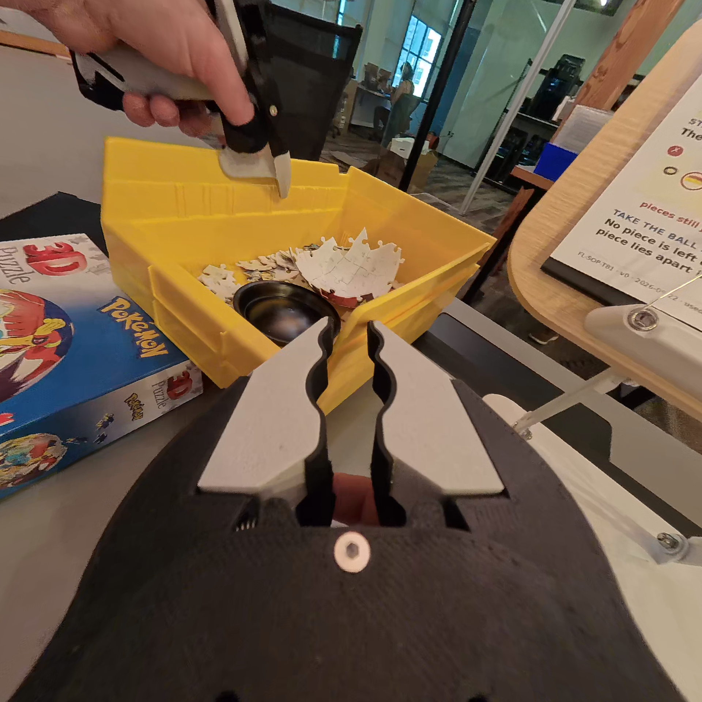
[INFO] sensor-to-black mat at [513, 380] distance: 379 mm.
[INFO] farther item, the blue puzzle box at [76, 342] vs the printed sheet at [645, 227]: The blue puzzle box.
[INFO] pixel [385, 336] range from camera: 117 mm.
